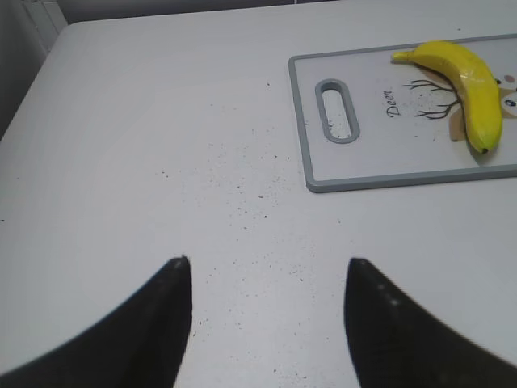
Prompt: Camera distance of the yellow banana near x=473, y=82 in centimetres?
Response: roughly 43.7cm

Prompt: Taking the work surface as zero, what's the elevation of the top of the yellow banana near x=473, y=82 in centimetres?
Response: roughly 4.0cm

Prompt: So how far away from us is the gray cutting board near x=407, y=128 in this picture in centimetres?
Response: roughly 44.4cm

